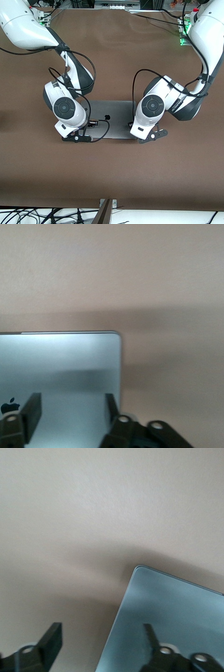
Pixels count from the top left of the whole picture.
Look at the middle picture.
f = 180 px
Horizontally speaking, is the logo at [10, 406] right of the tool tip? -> No.
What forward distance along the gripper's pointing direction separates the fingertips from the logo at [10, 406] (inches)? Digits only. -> 3.6
